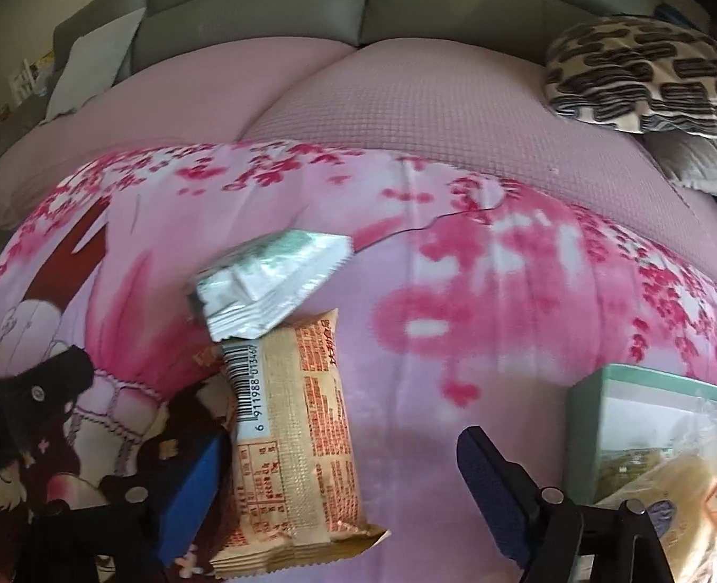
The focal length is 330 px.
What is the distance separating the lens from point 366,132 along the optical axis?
0.27 metres

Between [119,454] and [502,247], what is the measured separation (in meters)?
0.23

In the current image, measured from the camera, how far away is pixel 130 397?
0.13m

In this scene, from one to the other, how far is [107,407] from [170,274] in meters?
0.09

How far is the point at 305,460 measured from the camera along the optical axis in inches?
3.87

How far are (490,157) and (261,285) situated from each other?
22.5cm

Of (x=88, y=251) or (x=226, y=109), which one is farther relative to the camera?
(x=226, y=109)

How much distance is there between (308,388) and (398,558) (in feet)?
0.25

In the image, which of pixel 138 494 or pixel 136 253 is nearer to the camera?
pixel 138 494

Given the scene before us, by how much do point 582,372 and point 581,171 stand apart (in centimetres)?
20.7

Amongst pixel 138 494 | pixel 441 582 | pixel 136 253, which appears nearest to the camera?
pixel 138 494

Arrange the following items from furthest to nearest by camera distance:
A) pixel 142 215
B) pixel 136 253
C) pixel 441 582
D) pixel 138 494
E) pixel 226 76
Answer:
1. pixel 226 76
2. pixel 142 215
3. pixel 136 253
4. pixel 441 582
5. pixel 138 494

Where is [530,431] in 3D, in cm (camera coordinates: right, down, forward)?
(7.7, 5.9, 11.9)

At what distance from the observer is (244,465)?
93mm

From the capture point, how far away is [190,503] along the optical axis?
0.218 feet

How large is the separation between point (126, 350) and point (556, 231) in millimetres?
268

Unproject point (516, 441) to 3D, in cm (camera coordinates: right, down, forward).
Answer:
(6.9, 6.2, 11.7)

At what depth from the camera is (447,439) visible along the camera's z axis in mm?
120

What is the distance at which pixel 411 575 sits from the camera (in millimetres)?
88

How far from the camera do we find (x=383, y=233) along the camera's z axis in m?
0.18

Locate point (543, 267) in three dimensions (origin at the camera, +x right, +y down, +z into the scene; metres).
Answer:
(0.107, -0.017, 0.168)

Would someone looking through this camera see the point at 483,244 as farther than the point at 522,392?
Yes

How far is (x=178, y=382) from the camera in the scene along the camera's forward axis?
13.5 cm
